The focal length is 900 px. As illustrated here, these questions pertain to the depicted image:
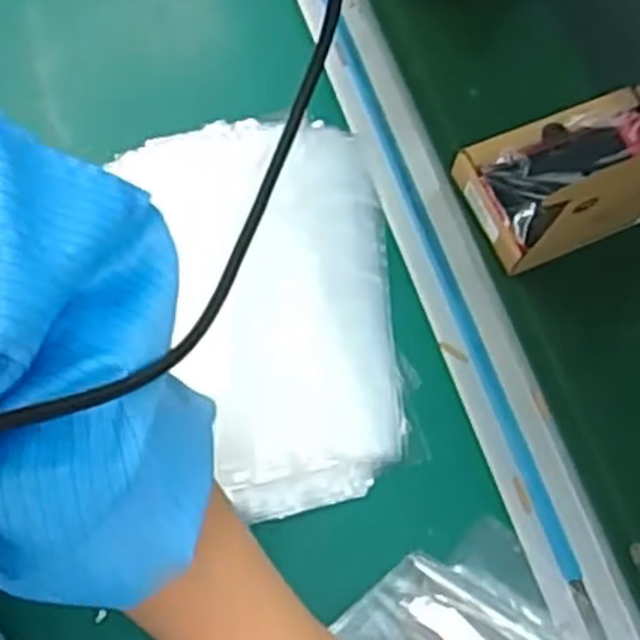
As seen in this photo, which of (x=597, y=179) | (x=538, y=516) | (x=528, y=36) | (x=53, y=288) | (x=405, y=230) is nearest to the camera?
(x=53, y=288)

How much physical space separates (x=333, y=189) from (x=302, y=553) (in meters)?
0.217

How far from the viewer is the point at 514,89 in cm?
61.6

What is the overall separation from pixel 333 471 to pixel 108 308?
0.220 meters

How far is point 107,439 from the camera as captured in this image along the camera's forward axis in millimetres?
276

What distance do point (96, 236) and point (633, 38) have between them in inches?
21.45

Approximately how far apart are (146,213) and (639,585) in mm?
343

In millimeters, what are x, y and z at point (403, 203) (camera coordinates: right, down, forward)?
(51, -71, 558)

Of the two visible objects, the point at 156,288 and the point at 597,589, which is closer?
the point at 156,288

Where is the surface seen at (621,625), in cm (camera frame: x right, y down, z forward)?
(16.1, 16.4, 47.9)

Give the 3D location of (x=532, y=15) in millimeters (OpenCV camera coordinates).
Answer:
(146, -209, 632)

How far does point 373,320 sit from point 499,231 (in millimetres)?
94

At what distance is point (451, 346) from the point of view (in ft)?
1.740

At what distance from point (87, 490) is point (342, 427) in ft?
0.777

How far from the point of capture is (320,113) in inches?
23.16

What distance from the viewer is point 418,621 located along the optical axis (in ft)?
1.519

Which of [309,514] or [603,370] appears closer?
[309,514]

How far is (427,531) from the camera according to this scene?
1.583ft

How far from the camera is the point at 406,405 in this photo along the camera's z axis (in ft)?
1.671

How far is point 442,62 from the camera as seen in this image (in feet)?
2.016

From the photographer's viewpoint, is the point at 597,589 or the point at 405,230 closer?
the point at 597,589

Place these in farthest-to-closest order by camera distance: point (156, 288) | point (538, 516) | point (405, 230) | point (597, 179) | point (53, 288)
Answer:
point (405, 230) → point (538, 516) → point (597, 179) → point (156, 288) → point (53, 288)

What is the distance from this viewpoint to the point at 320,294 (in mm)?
526
